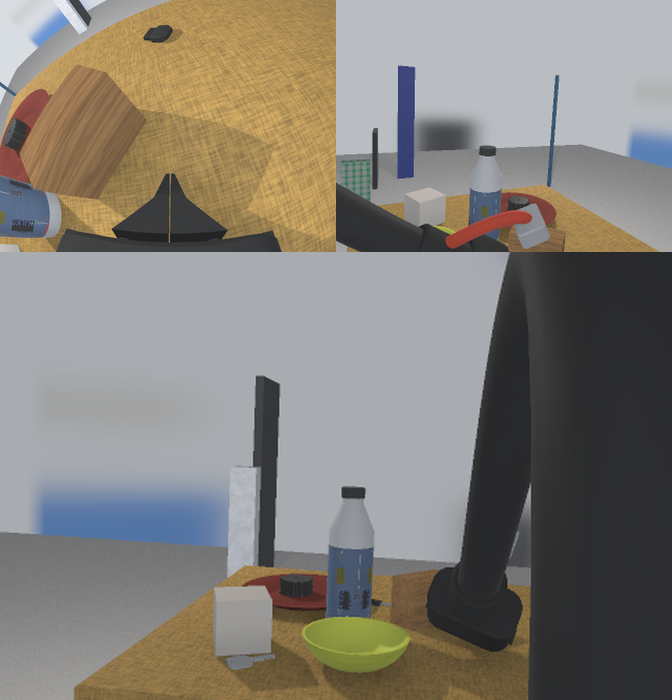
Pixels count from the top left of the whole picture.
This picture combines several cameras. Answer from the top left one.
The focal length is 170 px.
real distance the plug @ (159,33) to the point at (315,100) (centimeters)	18.1
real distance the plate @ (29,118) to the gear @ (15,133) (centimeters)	4.3
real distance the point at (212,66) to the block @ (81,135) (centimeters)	12.6
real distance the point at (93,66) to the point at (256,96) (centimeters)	20.7
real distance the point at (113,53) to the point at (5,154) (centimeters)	26.6
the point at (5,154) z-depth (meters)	0.193
